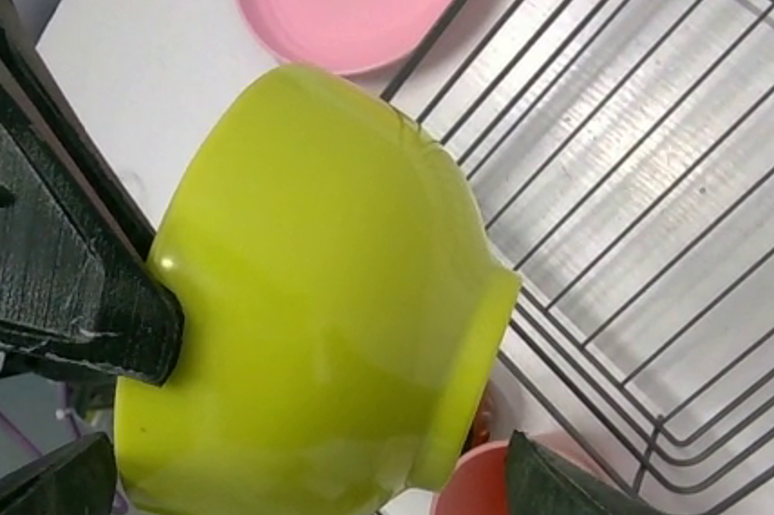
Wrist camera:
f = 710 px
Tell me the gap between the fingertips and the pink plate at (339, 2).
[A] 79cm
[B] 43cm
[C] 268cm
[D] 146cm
B
